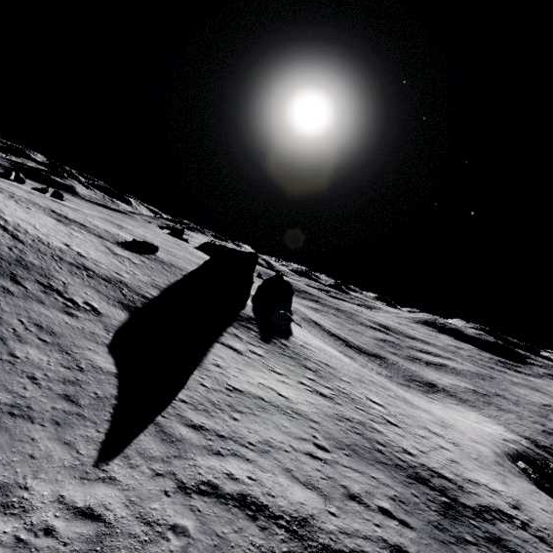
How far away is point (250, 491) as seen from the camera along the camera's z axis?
977 centimetres

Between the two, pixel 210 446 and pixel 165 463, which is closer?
pixel 165 463

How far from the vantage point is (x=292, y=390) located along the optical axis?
18.6 metres

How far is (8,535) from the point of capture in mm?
6295

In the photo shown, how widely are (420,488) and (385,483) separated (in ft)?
7.19

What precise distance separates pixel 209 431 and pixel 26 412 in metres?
5.62

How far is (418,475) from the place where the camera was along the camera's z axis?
15.0 metres

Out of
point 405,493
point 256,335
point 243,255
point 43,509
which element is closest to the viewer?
point 43,509

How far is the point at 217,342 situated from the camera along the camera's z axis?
69.8 ft

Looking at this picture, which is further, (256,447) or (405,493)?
(405,493)

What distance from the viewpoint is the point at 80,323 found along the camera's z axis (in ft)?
49.8

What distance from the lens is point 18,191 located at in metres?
41.5

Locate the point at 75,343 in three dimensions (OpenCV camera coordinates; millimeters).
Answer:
(-8329, 2823, 13458)

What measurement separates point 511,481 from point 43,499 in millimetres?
25281

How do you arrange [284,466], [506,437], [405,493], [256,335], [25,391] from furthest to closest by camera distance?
[506,437], [256,335], [405,493], [284,466], [25,391]

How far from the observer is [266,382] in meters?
18.2

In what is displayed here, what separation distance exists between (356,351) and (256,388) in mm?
62577

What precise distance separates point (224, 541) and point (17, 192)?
155 feet

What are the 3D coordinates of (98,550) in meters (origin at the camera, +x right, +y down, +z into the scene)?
(-3.60, 5.60, 6.62)

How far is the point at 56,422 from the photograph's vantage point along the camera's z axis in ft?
30.4

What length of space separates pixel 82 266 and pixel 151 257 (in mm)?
15798

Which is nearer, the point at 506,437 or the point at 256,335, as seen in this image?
the point at 256,335

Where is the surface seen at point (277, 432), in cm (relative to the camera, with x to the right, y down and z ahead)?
(8, 676, 1357)
